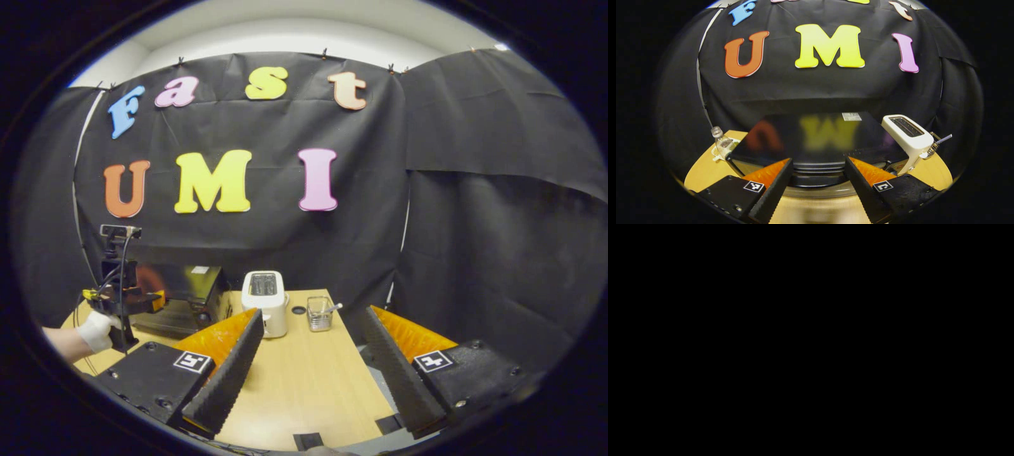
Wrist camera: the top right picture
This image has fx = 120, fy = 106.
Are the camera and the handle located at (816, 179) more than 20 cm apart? no
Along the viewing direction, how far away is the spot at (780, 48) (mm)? about 453 mm
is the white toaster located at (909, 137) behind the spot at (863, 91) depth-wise no
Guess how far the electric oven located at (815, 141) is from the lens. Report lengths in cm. about 18.5 cm
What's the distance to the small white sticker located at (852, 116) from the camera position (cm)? about 26.4 cm
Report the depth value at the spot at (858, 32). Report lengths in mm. about 414 mm
